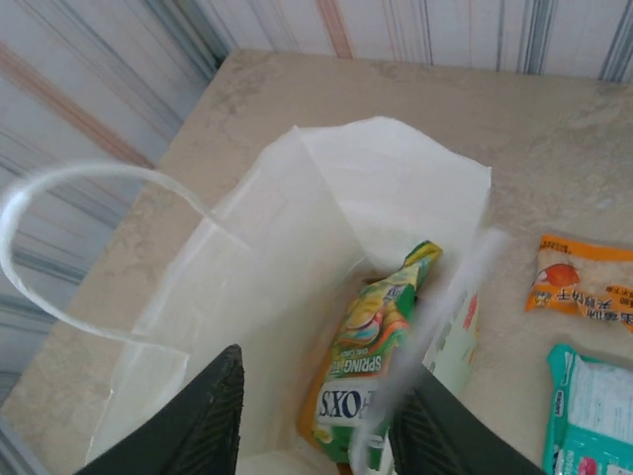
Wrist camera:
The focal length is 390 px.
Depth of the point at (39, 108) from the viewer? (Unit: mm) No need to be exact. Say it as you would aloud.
five hundred fifty-seven millimetres
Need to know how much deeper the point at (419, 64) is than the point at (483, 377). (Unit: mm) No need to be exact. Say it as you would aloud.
one hundred eighty-three millimetres
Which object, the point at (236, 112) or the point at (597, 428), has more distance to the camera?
the point at (236, 112)
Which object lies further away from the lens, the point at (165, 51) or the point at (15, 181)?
the point at (165, 51)
